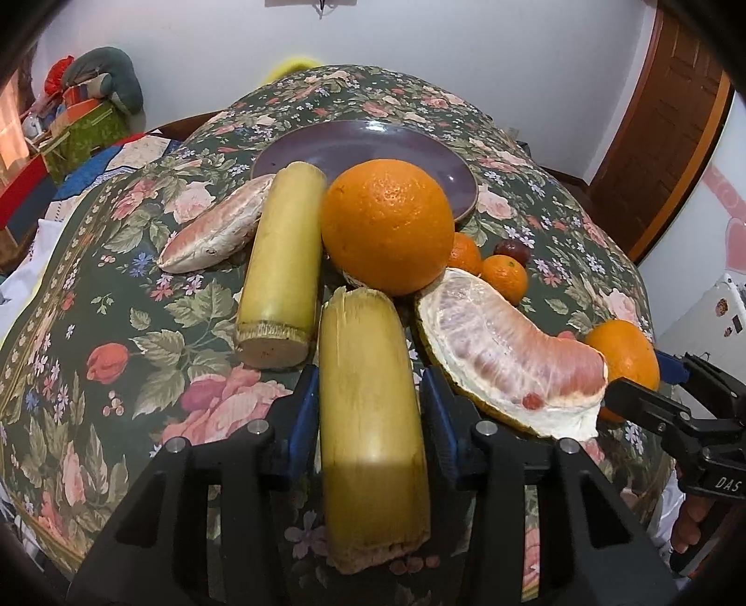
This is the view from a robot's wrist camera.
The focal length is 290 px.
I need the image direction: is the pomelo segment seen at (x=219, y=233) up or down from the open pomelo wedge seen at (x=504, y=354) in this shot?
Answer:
Up.
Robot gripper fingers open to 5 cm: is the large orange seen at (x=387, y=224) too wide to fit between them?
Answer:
Yes.
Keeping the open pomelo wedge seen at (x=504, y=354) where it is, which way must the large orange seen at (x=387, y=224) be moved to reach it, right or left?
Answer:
Right.
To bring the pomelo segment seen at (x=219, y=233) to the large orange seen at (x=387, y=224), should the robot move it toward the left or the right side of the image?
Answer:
Right.
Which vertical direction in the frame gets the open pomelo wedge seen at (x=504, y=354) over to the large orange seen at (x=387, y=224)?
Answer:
Up.
